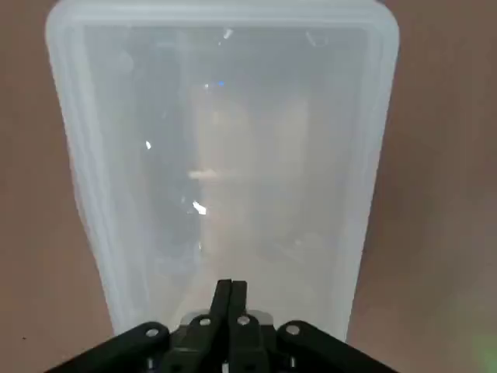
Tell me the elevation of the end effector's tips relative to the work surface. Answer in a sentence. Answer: The fingertips are 6 inches off the work surface.
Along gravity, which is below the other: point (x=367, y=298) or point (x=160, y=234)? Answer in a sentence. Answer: The one that's lower is point (x=367, y=298).
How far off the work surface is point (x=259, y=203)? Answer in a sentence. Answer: Measured up from the work surface, point (x=259, y=203) is at 1 inch.
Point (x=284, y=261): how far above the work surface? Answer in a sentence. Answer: Point (x=284, y=261) is 1 inch above the work surface.
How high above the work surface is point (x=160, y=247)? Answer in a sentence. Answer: Relative to the work surface, the height of point (x=160, y=247) is 1 inch.
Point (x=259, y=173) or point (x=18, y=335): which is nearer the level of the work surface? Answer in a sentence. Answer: Of point (x=259, y=173) and point (x=18, y=335), point (x=18, y=335) is lower.
